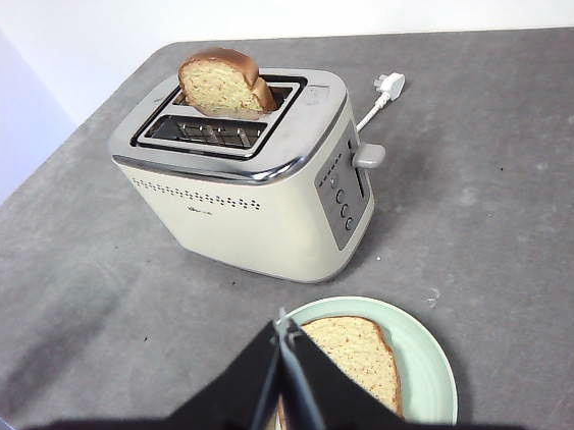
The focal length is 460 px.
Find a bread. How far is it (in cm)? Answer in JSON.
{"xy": [220, 82], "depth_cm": 46.0}
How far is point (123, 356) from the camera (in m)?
0.544
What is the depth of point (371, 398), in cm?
8.8
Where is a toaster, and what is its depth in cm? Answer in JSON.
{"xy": [266, 194], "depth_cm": 39.7}
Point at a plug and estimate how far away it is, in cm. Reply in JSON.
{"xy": [388, 84], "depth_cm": 66.1}
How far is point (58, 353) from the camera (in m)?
0.579
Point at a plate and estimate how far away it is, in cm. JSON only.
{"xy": [429, 396], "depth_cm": 40.2}
